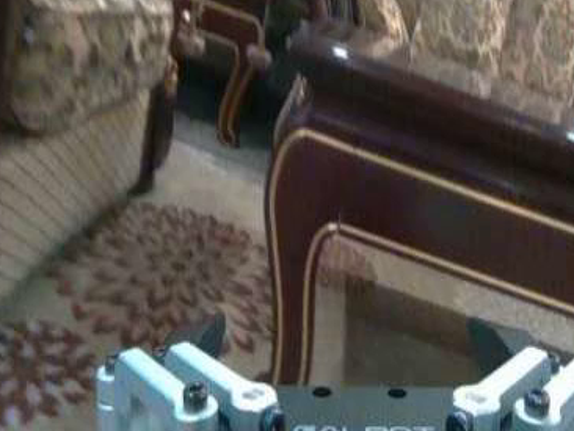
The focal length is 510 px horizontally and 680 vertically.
Pixel (83, 99) — depth? (in centimetres)
90.2 cm.
i need the depth for pixel (10, 380)
(in centimetres)
84.8 cm.
What's the depth of pixel (342, 157) in this frame? (in centimetres)
74.7 cm.
Let me know the depth of pixel (486, 3). (in centimetres)
212.5 cm.
How much greater is the camera distance to pixel (160, 39) than to pixel (529, 193)? (in centimetres)
41.7 cm.
For this image, determine the depth of pixel (421, 110). (in centimetres)
70.2 cm.
